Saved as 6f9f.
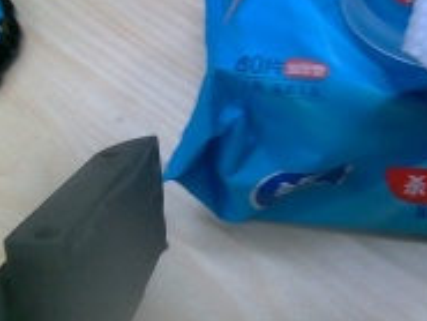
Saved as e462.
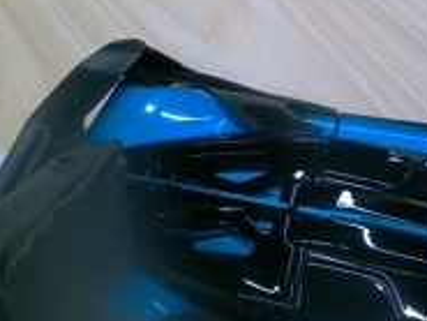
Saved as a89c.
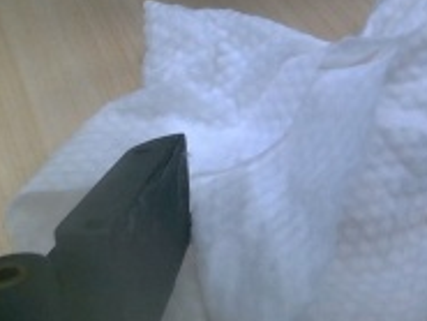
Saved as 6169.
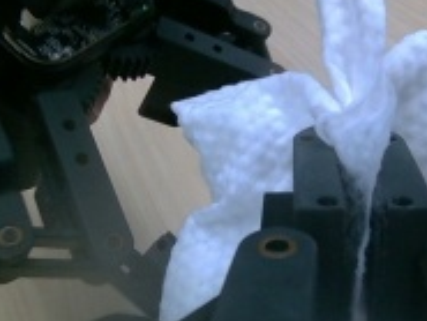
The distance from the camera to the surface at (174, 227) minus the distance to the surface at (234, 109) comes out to 21 centimeters.
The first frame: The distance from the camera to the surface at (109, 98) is 24 centimeters.
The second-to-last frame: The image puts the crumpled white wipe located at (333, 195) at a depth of 9 centimeters.
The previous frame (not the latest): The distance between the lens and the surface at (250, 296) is 9 centimeters.
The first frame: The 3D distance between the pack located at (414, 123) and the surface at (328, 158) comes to 3 centimeters.
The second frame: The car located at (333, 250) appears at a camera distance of 9 centimeters.
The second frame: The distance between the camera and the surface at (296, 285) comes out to 9 centimeters.
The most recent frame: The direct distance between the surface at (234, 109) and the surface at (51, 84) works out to 6 centimeters.
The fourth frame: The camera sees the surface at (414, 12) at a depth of 43 centimeters.
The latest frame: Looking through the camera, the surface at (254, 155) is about 10 centimeters away.
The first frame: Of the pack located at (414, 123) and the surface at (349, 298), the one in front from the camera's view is the pack located at (414, 123).
